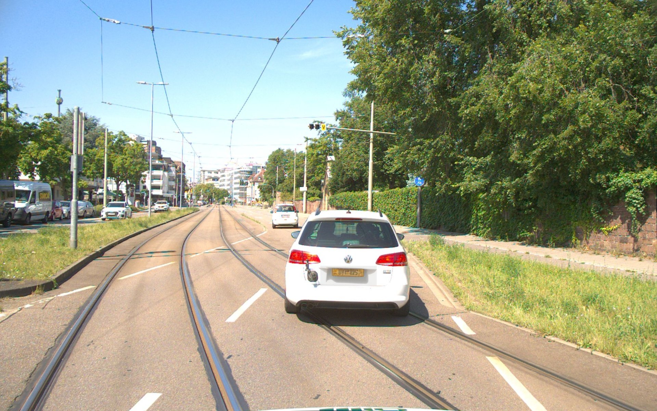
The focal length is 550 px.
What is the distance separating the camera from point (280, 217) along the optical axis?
115 ft

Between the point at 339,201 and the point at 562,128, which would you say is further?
the point at 339,201

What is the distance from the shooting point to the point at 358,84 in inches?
1010

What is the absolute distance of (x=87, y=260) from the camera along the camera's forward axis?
1288 centimetres

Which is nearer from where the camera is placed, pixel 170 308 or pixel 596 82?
pixel 170 308

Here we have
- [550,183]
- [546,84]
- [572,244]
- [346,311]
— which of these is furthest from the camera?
[550,183]

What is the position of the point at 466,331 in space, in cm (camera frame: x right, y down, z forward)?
(170, 157, 708)

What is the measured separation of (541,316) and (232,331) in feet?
13.5

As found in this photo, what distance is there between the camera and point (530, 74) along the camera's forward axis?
60.6 ft

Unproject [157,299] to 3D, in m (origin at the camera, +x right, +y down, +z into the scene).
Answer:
(-2.93, 1.54, 9.18)

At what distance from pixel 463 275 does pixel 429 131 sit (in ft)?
52.3

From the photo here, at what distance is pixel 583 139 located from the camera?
1805 cm

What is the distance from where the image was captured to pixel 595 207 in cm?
1861

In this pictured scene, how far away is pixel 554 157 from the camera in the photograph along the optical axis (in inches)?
725

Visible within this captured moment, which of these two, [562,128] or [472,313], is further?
[562,128]

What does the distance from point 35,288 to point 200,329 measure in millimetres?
3634

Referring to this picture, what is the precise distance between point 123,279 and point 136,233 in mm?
14414

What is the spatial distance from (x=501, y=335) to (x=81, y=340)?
5.04 metres

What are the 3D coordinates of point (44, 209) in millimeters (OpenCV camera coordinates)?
(-19112, 462, 36460)

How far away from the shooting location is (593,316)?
707 cm

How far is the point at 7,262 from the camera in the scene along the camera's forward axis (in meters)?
10.8

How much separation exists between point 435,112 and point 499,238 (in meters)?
5.94

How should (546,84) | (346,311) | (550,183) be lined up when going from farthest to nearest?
(550,183), (546,84), (346,311)
